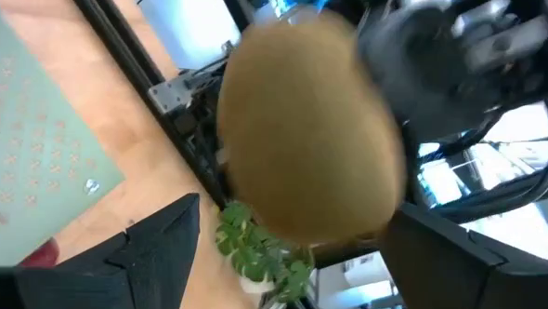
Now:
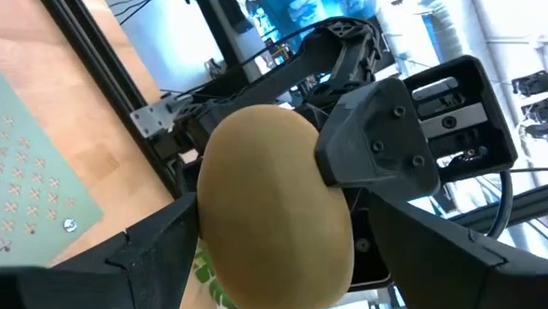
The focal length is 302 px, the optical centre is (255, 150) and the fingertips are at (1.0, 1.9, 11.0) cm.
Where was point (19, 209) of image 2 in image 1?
[44, 168]
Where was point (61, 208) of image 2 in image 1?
[84, 171]
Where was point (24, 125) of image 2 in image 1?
[47, 99]
